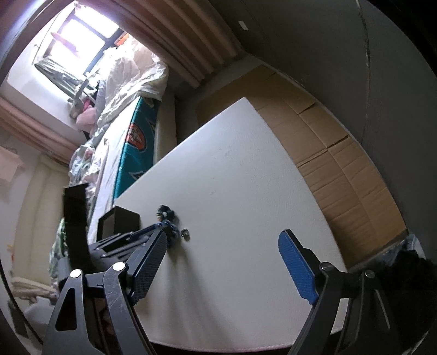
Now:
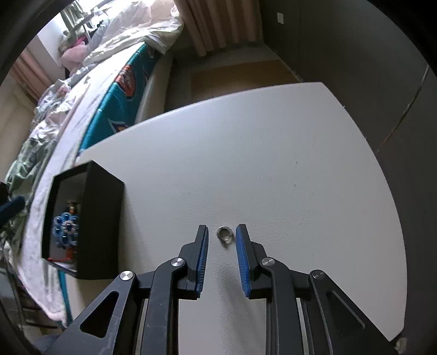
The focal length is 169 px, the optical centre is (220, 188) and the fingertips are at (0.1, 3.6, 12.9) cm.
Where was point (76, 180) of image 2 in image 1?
[109, 220]
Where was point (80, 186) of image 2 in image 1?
[112, 223]
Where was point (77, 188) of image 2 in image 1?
[111, 225]
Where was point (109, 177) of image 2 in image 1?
[128, 213]
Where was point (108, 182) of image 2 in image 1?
[128, 217]
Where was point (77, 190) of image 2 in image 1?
[111, 226]
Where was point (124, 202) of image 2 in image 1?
[140, 228]
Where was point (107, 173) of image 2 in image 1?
[127, 211]
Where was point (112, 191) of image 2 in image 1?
[131, 221]
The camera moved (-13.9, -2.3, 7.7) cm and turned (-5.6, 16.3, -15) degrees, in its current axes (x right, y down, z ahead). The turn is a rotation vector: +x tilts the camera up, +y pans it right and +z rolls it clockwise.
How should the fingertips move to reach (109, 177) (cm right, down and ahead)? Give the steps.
In image 1: (128, 213)
Lens distortion: too large to triangulate
Depth ~ 15.5 cm
Right of the camera ~ -12.1 cm
Down from the camera ~ -1.1 cm
From the fingertips = (right, down, depth) - fingertips = (-12.1, -1.1, 15.5) - (0.1, 3.6, 12.9) = (-12.2, -4.7, 2.6) cm
Between the fingers? no
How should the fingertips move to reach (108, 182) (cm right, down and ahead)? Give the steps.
In image 1: (128, 217)
Lens distortion: too large to triangulate
Depth ~ 15.4 cm
Right of the camera ~ -12.1 cm
Down from the camera ~ -0.6 cm
From the fingertips = (right, down, depth) - fingertips = (-12.1, -0.6, 15.4) - (0.1, 3.6, 12.9) = (-12.2, -4.2, 2.5) cm
Between the fingers? no
